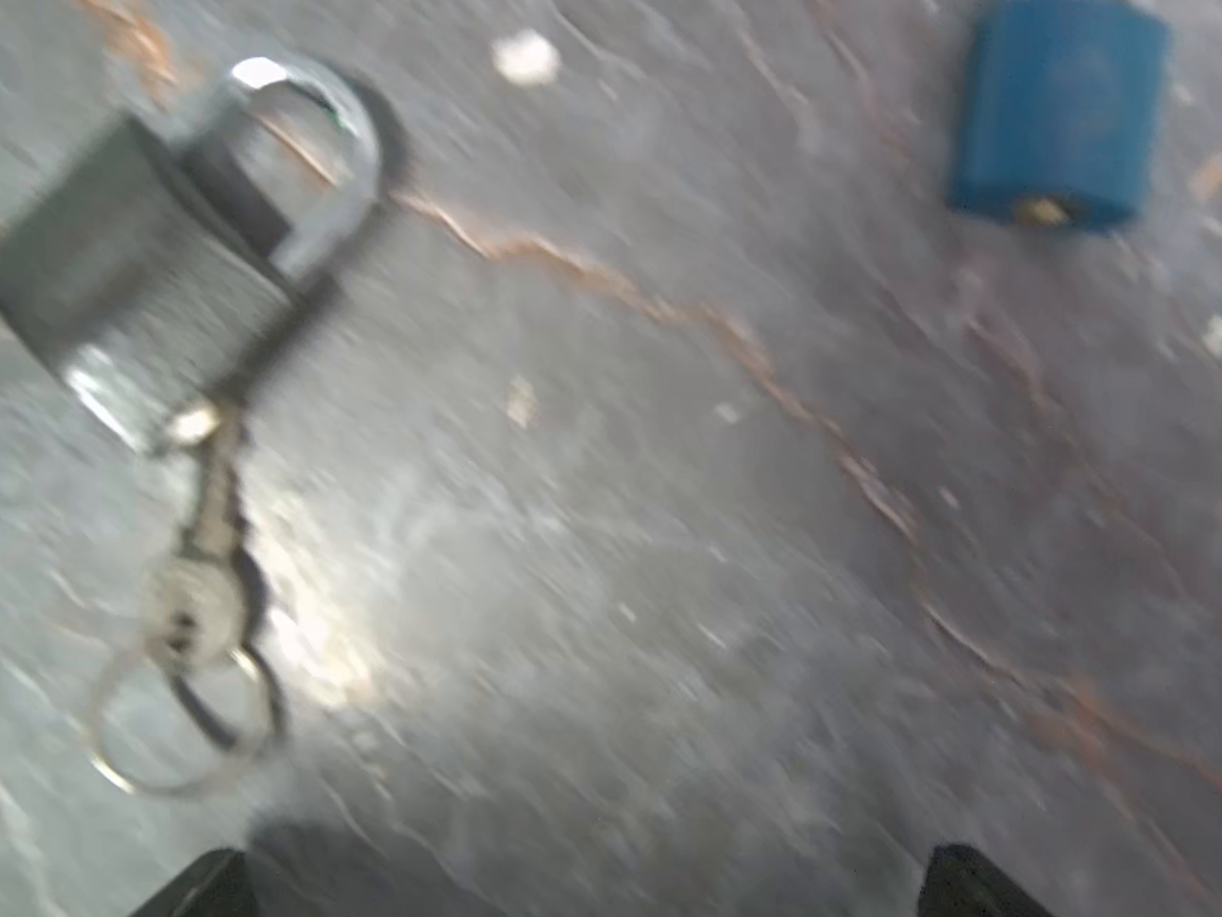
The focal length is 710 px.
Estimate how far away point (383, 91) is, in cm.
10.1
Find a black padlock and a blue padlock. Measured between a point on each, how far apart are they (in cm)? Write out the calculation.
Black padlock: pixel (126, 280), depth ≈ 8.8 cm
Blue padlock: pixel (1066, 61), depth ≈ 9.1 cm
Difference across the image ≈ 12.3 cm
Depth difference = 9.1 − 8.8 = 0.3 cm
Total distance = √(difference across the image² + depth difference²) = √(12.3² + 0.3²) = 12.3 cm
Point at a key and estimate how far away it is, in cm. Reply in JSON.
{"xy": [197, 605], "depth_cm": 10.0}
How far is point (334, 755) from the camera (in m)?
0.101
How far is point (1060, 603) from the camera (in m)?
0.103
